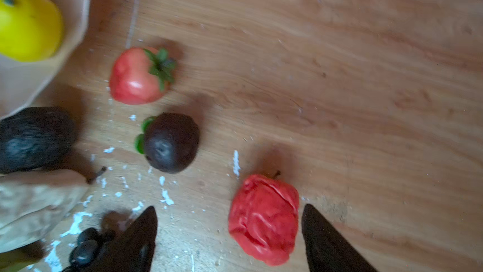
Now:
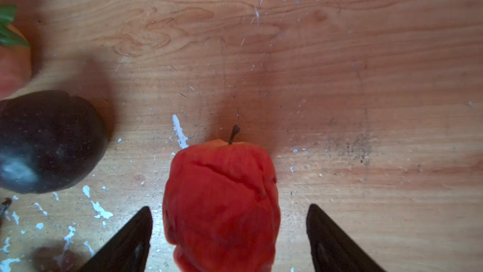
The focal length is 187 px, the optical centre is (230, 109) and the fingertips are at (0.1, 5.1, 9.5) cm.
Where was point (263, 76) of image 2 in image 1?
[294, 146]
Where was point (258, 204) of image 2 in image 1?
[293, 217]
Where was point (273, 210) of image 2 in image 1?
[297, 223]
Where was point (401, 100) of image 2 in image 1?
[369, 188]
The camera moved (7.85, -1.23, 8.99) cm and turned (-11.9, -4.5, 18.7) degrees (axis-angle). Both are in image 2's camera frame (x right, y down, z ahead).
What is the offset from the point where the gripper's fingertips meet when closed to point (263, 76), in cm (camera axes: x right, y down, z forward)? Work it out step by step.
Match in image 1: (294, 146)
Lens distortion: small
With the camera's turn undone = (294, 146) rotated by (11.9, 4.5, -18.7) degrees = (313, 83)
Disparity in x = 313 - 263 = 50 px
Pixels from centre = 313 - 230 = 83 px
Depth = (focal length * move right - pixels from centre * move ahead) / disparity = (187 * 7.85 - 83 * 8.99) / 50 = (1467.95 - 746.17) / 50 = 721.78 / 50 = 14.4 cm
Right of the camera ~ 2.5 cm
Down from the camera ~ -2.4 cm
From the fingertips = (right, down, depth) - fingertips = (2.5, -2.4, 14.4) - (0.1, 5.1, 9.5) = (2.4, -7.5, 4.9) cm
Is that point where the fingertips would close? no
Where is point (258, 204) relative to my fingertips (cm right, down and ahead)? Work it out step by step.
Match in image 1: (293, 217)
Lens distortion: small
With the camera's turn undone = (293, 217) rotated by (11.9, 4.5, -18.7) degrees = (328, 147)
Disparity in x = 328 - 258 = 70 px
Pixels from centre = 328 - 230 = 98 px
Depth = (focal length * move right - pixels from centre * move ahead) / disparity = (187 * 7.85 - 98 * 8.99) / 70 = (1467.95 - 881.02) / 70 = 586.93 / 70 = 8.4 cm
Right of the camera ~ 1.2 cm
Down from the camera ~ 4.0 cm
From the fingertips = (right, down, depth) - fingertips = (1.2, 4.0, 8.4) - (0.1, 5.1, 9.5) = (1.1, -1.1, -1.1) cm
Is that point where the fingertips would close? maybe
